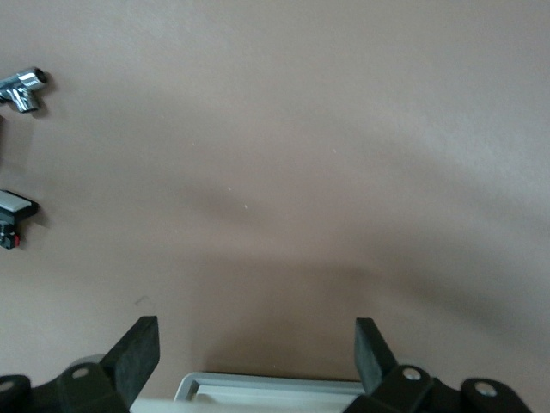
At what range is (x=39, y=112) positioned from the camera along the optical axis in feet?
1.156

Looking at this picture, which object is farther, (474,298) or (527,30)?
(474,298)

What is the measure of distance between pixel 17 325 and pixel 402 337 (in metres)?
0.473

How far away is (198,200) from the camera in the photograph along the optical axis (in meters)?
0.360

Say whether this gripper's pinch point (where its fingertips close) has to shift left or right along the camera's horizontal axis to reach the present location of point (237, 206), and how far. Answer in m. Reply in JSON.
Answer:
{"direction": "left", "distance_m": 0.033}

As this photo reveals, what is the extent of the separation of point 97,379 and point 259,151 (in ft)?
0.883

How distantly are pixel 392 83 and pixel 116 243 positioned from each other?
0.341 metres

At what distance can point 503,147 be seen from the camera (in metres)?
0.323

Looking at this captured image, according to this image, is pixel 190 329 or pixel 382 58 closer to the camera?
pixel 382 58

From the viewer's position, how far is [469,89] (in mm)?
314

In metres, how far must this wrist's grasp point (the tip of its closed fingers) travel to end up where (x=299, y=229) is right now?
0.202

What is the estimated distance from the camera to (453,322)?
36.9 cm

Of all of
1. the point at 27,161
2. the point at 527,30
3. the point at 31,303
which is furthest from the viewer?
the point at 31,303

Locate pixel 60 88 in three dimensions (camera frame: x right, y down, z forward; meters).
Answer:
(-0.227, -0.127, 0.344)

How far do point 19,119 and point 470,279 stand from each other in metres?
0.516

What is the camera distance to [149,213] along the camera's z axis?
368mm

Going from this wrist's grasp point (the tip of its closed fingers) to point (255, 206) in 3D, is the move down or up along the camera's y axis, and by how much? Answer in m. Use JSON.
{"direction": "up", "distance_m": 0.067}

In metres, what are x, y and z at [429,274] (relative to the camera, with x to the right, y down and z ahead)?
(0.164, 0.069, 0.359)

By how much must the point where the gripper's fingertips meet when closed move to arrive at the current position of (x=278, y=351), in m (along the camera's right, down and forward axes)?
(0.011, 0.106, 0.231)

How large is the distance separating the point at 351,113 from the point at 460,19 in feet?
0.410

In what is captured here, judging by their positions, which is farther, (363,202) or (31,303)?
(31,303)

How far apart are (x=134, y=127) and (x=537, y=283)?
1.501 ft

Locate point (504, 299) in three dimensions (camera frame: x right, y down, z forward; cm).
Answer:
(24.7, 9.7, 35.9)

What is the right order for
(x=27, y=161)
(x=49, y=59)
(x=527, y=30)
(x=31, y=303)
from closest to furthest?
(x=527, y=30), (x=49, y=59), (x=27, y=161), (x=31, y=303)

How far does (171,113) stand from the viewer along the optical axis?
13.43 inches

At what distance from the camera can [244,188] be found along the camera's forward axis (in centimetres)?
35.3

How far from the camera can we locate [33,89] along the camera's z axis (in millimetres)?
338
